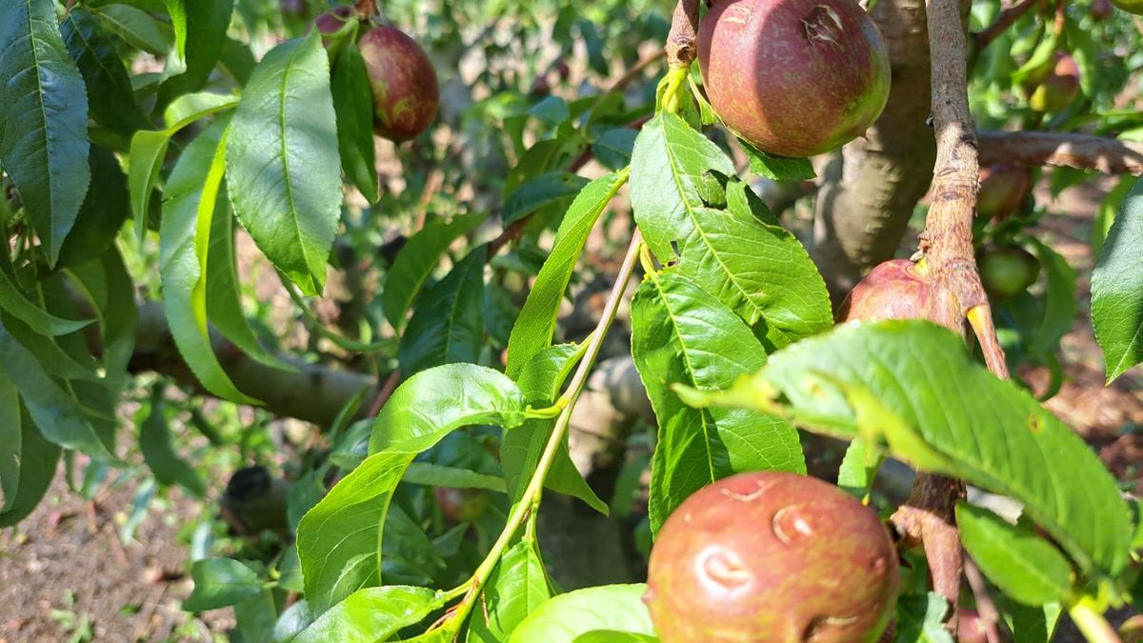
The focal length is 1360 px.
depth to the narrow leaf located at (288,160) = 44.3 centimeters
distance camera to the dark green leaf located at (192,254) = 46.9 centimeters
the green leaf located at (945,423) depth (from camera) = 27.7 centimeters
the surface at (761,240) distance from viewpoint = 38.5 centimeters
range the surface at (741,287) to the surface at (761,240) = 1.5 centimeters
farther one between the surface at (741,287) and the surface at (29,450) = the surface at (29,450)
